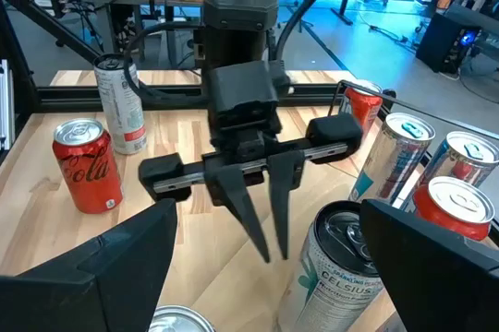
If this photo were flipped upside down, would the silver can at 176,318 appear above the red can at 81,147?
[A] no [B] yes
B
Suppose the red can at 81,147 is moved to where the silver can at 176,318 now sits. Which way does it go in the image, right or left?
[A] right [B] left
A
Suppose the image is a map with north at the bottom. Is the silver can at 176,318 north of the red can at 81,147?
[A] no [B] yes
B
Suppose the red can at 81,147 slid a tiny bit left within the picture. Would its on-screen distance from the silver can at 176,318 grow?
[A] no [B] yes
B
